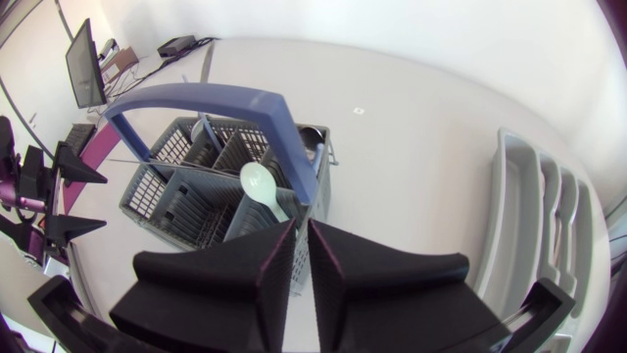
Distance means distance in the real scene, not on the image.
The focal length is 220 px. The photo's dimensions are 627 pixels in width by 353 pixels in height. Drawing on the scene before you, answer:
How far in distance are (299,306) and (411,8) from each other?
2.055 ft

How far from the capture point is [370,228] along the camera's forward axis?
0.264m

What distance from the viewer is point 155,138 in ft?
1.496

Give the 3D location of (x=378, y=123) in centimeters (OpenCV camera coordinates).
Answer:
(13.0, -7.4, 37.2)

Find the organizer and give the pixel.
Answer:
[535, 216]

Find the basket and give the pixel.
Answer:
(187,200)

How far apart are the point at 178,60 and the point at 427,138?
3.188 feet

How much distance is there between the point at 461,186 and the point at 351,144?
19.1cm

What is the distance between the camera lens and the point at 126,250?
28.5 centimetres

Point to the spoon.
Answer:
(258, 183)

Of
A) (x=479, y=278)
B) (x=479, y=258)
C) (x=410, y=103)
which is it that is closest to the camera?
(x=479, y=278)

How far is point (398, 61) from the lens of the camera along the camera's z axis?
0.497m

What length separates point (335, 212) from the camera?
0.940 feet

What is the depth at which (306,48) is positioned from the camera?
599 mm

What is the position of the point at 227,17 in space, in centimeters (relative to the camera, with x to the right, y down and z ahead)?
(-30.6, -59.1, 70.7)

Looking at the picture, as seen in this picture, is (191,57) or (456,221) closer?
(456,221)

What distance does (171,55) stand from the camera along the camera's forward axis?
83.3 cm

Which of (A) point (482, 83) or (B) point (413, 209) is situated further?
(A) point (482, 83)

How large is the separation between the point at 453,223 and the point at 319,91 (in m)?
0.352

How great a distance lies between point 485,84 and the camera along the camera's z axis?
1.340 feet
